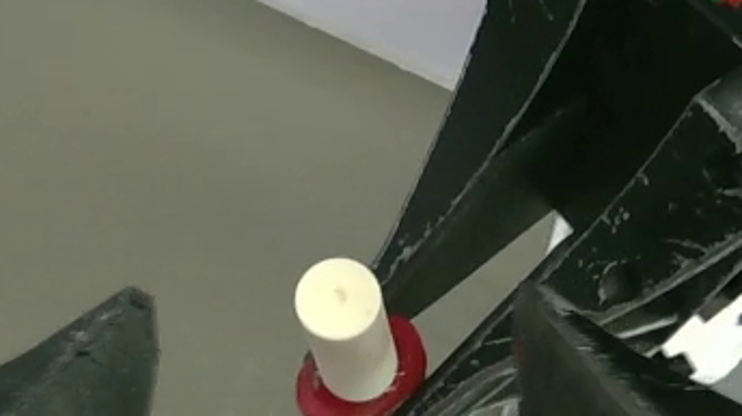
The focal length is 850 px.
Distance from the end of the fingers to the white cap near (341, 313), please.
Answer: 0.009 metres
